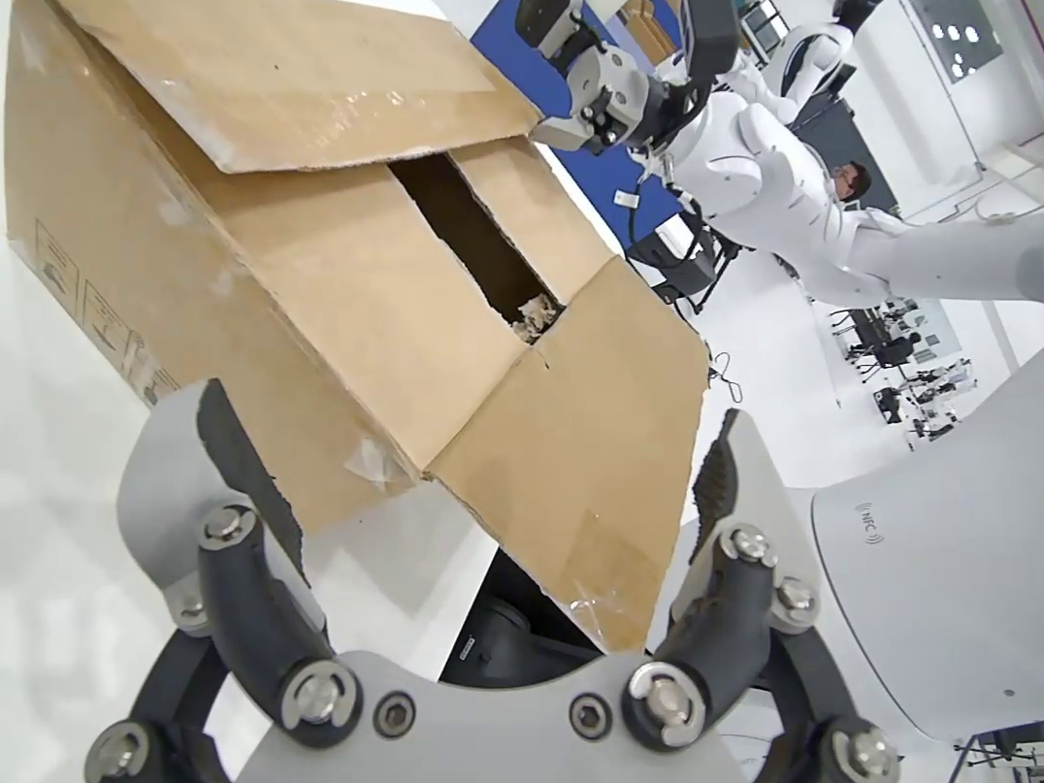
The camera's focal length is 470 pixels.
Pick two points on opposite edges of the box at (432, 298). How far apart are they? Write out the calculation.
Physical size ~ 39.5 cm
Endpoints: (5, 128), (699, 404)
Size in the image = sqrt((699 - 5)**2 + (404 - 128)**2) = 747 px
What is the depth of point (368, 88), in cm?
23.3
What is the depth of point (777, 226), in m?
0.470
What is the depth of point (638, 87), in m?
0.385
